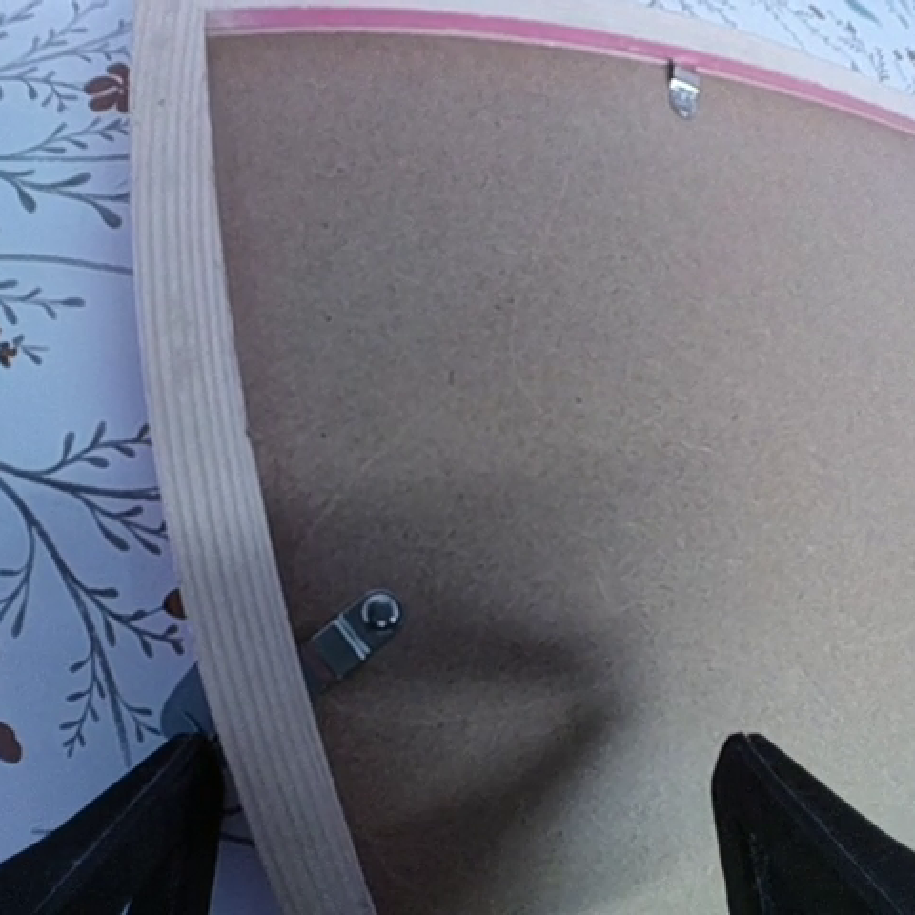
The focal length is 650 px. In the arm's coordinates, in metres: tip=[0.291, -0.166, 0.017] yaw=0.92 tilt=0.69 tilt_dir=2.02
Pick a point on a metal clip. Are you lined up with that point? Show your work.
Metal clip: at (685, 81)
Where the gripper would land if it went straight down: (441, 755)
Error right in the picture ~ 0.070 m
Error up in the picture ~ 0.163 m
Picture right, in the arm's axes = (cos(yaw), sin(yaw)) = (cos(0.92), sin(0.92)) = (0.606, 0.796)
Picture up, in the arm's axes = (-sin(yaw), cos(yaw)) = (-0.796, 0.606)
Move = error right * picture right + error up * picture up = 0.070 * (0.606, 0.796) + 0.163 * (-0.796, 0.606) = (-0.087, 0.154) m
Target = tip + move = (0.291, -0.166) + (-0.087, 0.154) = (0.204, -0.012) m
Length of the move = sqrt((-0.087)**2 + 0.154**2) = 0.177 m
Lined up (within 0.02 m)? 0.177 >= 0.02, so no
